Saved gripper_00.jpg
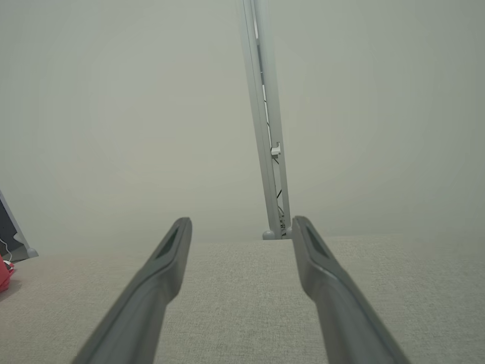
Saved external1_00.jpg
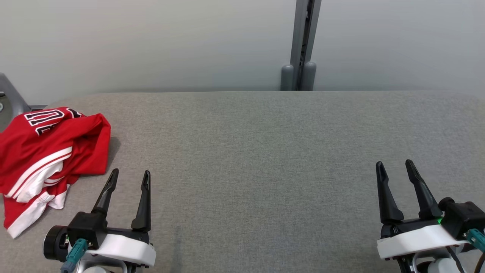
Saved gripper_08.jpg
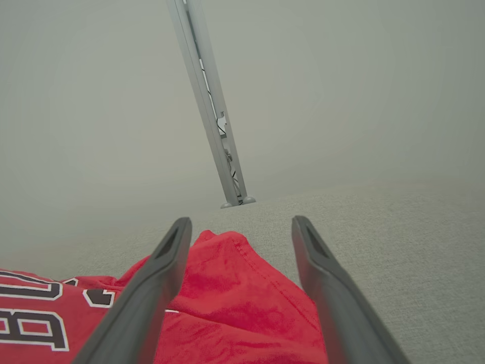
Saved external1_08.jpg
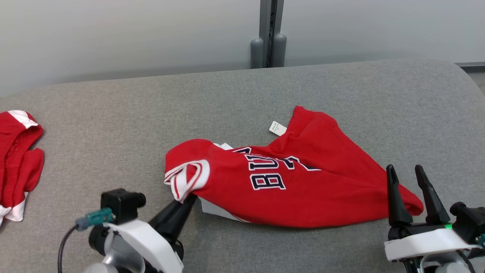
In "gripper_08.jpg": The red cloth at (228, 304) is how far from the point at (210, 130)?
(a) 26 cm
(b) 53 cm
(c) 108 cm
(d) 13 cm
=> b
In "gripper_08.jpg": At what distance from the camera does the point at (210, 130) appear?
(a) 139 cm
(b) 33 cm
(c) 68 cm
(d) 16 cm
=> c
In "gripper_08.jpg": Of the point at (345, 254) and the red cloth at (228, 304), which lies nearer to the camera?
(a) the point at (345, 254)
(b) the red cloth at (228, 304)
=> b
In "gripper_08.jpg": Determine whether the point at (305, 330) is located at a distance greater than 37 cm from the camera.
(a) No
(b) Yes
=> a
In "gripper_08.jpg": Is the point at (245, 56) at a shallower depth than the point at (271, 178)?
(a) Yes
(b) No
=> a
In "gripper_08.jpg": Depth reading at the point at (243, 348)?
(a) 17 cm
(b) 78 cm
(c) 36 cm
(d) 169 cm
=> a
